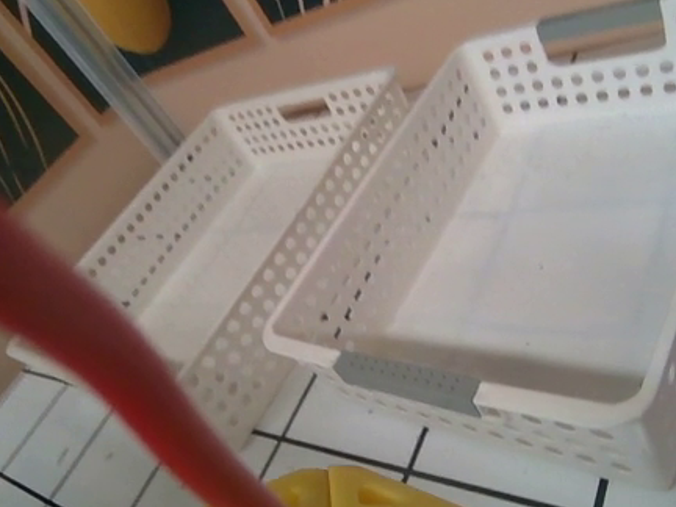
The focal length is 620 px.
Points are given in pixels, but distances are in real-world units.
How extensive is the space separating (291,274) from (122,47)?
53.6 cm

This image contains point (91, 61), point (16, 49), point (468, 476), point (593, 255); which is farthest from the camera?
point (91, 61)

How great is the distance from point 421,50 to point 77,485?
0.50 metres

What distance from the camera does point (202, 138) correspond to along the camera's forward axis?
67.0 cm

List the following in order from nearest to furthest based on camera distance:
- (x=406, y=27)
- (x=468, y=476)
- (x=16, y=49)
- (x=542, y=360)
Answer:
(x=468, y=476) < (x=542, y=360) < (x=406, y=27) < (x=16, y=49)

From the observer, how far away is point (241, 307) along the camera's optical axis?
15.82 inches

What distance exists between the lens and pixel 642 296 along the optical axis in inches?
13.38

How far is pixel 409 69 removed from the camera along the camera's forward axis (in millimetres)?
646

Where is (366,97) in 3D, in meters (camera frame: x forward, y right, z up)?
(0.549, 0.025, 0.137)

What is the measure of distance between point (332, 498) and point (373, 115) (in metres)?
0.44

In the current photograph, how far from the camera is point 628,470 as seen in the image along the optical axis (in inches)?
10.38

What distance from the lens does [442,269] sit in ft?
1.43

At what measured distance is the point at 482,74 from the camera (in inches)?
19.10

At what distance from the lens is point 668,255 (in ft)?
1.15

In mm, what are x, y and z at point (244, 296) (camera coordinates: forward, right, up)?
(399, -61, -28)

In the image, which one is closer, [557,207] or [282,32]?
[557,207]

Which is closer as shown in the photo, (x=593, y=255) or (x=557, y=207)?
(x=593, y=255)

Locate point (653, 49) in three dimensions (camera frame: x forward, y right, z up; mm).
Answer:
(407, 203, 132)

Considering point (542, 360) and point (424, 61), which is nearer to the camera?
point (542, 360)

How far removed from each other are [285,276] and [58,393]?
31.1cm

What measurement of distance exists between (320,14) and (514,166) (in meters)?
0.29

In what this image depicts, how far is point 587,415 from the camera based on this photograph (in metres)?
0.22

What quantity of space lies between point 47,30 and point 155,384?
875mm
